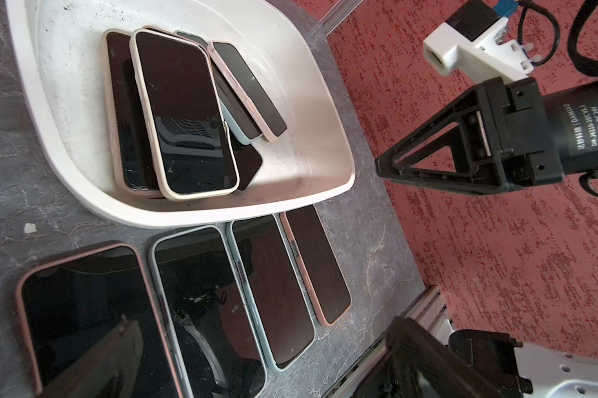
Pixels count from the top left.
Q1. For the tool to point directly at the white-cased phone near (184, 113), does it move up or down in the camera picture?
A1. up

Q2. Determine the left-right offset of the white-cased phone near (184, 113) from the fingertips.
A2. left 0.075 m

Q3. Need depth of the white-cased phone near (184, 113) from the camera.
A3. roughly 0.240 m

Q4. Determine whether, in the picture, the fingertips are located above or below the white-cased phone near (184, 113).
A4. below

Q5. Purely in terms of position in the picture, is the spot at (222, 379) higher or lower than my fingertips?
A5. lower

